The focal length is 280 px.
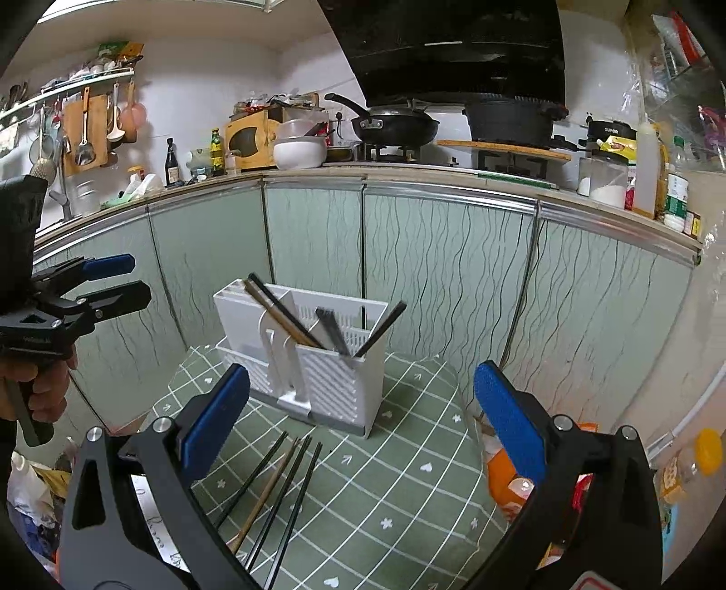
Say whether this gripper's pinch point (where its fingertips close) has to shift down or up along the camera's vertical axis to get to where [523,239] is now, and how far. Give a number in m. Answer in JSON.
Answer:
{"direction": "up", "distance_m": 0.144}

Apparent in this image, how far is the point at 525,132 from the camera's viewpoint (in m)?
0.585

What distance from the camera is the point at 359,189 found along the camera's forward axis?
2.350ft

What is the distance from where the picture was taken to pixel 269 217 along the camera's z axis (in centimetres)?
98.2

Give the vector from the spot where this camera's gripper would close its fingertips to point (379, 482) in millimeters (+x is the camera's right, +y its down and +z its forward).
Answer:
(23, 207, 163)

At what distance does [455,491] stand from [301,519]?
19.2 centimetres

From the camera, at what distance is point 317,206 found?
32.44 inches

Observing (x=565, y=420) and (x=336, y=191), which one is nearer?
(x=565, y=420)

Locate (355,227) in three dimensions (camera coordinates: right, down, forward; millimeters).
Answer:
(-14, -175, 771)

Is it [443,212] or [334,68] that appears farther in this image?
[334,68]

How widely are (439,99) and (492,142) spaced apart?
470mm

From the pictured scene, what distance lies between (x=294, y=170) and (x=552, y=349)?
90.3 centimetres

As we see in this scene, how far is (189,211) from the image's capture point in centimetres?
73.6

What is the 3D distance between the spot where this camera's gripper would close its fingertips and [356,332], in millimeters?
237

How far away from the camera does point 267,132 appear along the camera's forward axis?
3.457ft

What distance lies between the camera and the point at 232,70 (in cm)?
107.5

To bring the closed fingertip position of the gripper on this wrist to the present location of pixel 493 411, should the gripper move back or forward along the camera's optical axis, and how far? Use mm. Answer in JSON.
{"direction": "back", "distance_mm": 38}

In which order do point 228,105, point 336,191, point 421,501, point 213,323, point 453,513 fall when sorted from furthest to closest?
point 228,105
point 213,323
point 336,191
point 421,501
point 453,513

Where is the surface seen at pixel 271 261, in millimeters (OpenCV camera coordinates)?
(-357, -116, 1076)

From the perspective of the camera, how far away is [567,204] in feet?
1.392

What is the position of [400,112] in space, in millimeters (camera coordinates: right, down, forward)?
(129, -568, 758)

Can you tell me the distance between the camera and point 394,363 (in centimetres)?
50.0

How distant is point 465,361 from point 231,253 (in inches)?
33.27

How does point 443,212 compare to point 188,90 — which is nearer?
point 443,212

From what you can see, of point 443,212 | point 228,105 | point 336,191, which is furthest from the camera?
point 228,105

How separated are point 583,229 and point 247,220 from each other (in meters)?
1.014

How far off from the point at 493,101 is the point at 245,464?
98.9cm
